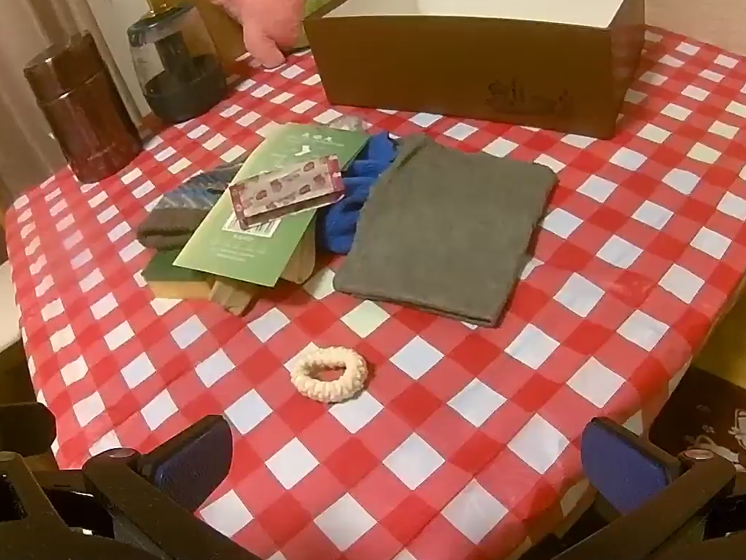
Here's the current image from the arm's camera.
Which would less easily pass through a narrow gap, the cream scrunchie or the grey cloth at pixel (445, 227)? the grey cloth
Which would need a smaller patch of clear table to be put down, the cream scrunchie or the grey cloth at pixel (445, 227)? the cream scrunchie
